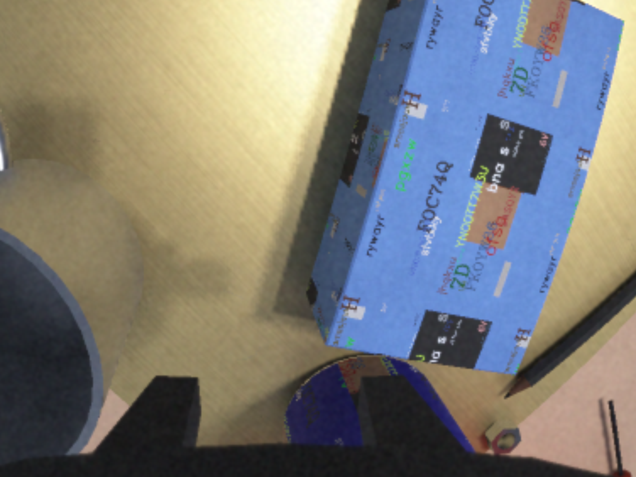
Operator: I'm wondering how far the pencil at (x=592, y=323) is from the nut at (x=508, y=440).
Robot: About 7.4 centimeters.
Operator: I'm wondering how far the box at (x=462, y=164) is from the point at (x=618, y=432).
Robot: About 22.8 centimeters.
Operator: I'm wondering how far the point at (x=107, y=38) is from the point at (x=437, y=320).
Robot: About 16.4 centimeters.
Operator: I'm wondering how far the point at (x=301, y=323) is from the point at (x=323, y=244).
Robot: About 3.9 centimeters.
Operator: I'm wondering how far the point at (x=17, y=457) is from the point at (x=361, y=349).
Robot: About 12.3 centimeters.
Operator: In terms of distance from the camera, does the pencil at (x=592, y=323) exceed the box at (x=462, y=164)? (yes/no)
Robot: Yes.
